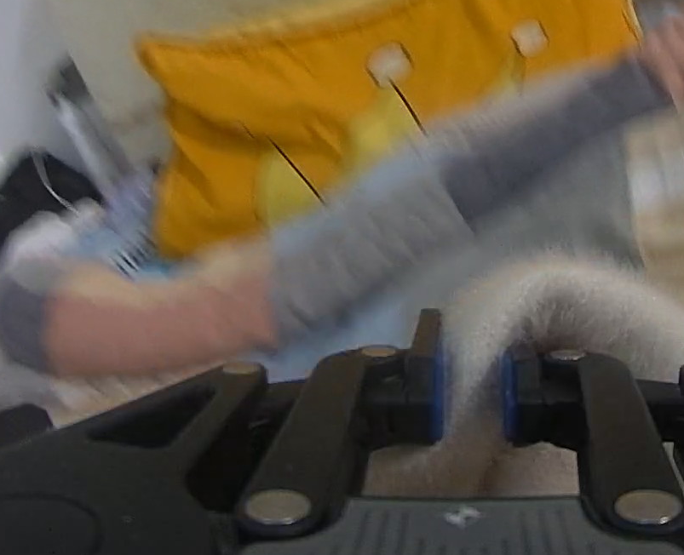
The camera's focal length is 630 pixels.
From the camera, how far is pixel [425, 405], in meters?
0.098
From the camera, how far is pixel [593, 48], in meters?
0.528
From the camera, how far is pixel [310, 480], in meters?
0.068
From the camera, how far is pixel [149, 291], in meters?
0.561
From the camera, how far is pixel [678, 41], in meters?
0.385
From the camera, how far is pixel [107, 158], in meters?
1.199
